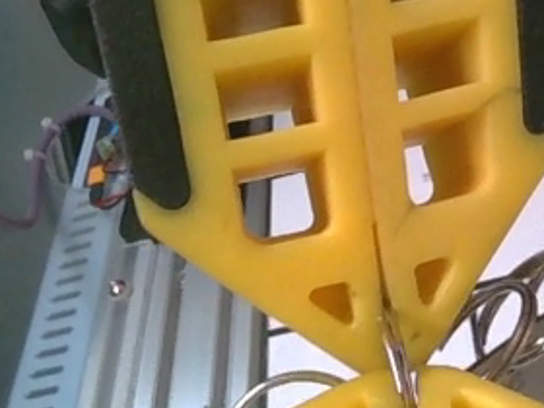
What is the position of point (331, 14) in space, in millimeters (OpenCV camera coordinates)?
(6, -20, 80)

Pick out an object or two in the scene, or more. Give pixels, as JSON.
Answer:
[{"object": "keyring", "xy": [395, 340]}]

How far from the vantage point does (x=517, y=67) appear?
0.09 meters

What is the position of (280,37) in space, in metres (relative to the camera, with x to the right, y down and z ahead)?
(0.001, -0.018, 0.081)

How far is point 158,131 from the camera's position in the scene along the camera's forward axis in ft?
0.27

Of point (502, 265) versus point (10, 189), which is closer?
point (502, 265)

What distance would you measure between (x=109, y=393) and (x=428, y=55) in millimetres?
338

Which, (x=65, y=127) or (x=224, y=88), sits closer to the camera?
(x=224, y=88)

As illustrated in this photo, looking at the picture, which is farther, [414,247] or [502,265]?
[502,265]

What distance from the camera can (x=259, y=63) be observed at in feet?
0.27

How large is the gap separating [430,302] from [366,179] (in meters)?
0.02

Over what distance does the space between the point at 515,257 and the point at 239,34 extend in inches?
11.43

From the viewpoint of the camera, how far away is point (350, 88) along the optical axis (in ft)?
0.27

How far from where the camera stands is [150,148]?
3.28 inches

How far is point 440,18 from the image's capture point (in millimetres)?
82

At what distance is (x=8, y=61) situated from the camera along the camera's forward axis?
0.63m

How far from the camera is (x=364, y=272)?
91 millimetres

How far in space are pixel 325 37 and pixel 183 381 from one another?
1.054 feet
